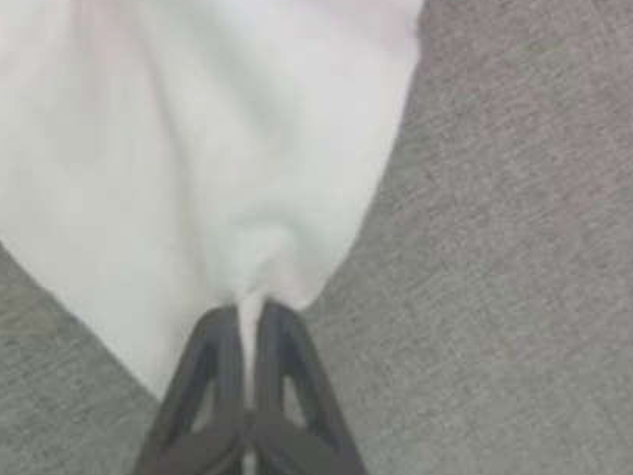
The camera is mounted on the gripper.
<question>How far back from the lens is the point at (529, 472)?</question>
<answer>approx. 169 millimetres</answer>
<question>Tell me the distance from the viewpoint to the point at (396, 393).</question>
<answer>approx. 159 millimetres</answer>
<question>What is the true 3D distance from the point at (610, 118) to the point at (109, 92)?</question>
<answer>approx. 112 millimetres</answer>
